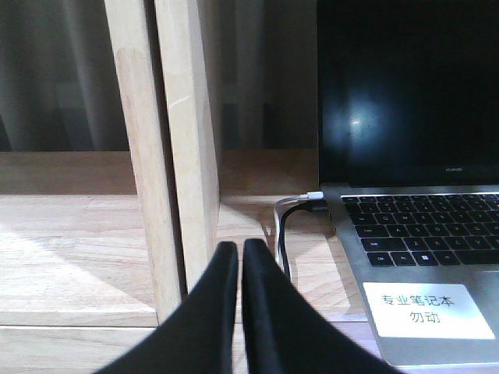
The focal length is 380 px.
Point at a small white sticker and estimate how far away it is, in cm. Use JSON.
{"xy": [408, 309], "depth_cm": 28.6}
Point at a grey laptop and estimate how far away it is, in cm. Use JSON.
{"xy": [409, 68], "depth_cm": 42.5}
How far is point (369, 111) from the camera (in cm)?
43.5
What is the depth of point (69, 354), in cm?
32.8
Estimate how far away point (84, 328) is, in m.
0.312
